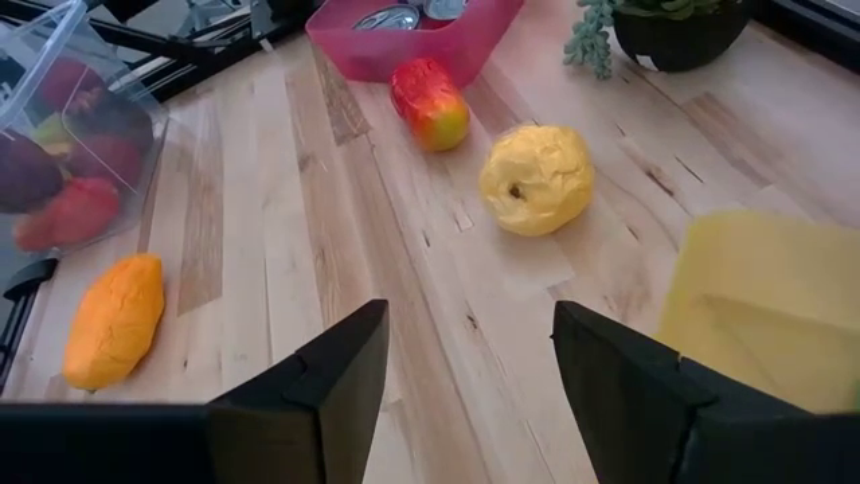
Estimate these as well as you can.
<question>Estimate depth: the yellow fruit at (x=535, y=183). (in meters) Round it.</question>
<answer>Approx. 0.26 meters.</answer>
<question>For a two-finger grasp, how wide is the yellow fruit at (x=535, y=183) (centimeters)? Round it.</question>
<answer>Approx. 7 centimeters.</answer>
